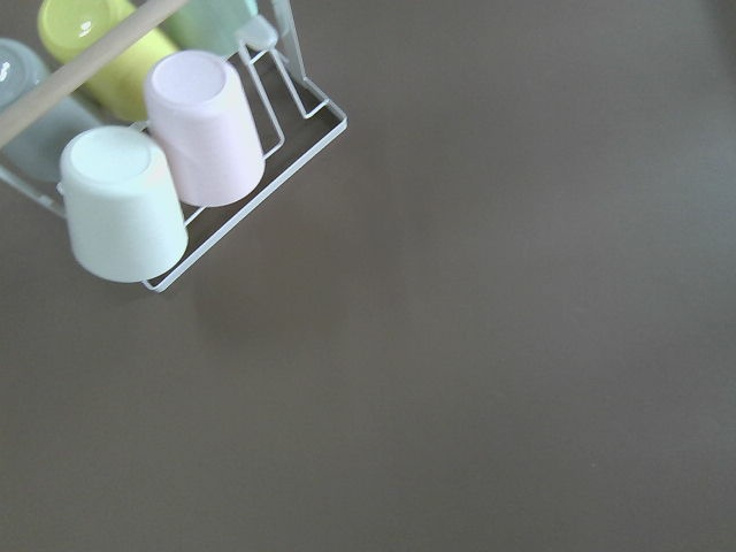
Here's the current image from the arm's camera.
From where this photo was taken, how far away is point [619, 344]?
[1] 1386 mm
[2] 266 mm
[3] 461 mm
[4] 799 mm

[3] 461 mm

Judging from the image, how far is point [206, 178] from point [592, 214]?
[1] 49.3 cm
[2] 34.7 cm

[2] 34.7 cm

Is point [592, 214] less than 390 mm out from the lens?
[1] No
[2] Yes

[1] No

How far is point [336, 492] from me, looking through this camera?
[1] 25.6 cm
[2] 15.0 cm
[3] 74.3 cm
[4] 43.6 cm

[4] 43.6 cm

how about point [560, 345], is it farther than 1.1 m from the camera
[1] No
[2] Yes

[1] No

